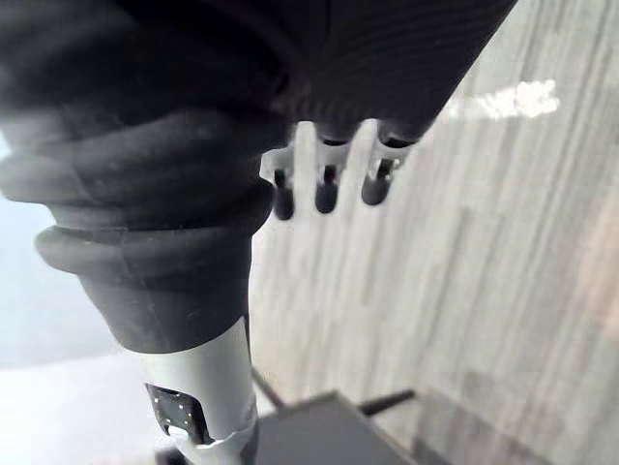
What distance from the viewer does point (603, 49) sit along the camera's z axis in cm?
41.8

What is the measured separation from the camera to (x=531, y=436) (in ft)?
1.724

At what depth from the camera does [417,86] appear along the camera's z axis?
7.7 centimetres

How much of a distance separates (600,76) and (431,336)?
1.808 feet

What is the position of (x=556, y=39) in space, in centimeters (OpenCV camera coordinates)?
(42.0, -33.8, 46.2)

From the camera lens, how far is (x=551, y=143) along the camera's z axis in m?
0.479

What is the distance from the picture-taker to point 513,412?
54.7cm

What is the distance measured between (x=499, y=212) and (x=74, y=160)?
0.650 metres

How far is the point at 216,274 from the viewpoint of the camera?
6.0 cm

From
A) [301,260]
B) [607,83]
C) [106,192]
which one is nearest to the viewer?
[106,192]

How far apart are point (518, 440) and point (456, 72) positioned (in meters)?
0.724

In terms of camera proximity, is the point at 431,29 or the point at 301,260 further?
the point at 301,260

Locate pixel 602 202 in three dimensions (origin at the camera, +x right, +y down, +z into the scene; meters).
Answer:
(0.459, -0.064, 0.434)

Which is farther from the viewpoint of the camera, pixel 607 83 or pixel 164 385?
pixel 607 83

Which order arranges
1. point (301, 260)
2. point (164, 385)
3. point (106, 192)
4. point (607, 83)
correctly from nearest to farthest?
point (106, 192) < point (164, 385) < point (607, 83) < point (301, 260)

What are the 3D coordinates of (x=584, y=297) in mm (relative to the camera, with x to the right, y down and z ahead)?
(459, 85, 463)

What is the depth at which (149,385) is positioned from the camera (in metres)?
0.073

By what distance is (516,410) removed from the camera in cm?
54.3

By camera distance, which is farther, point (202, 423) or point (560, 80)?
point (560, 80)

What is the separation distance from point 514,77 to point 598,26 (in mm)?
125

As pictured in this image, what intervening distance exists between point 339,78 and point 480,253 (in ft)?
2.040

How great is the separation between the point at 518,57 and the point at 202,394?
0.704 meters

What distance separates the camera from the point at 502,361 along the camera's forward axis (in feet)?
1.834
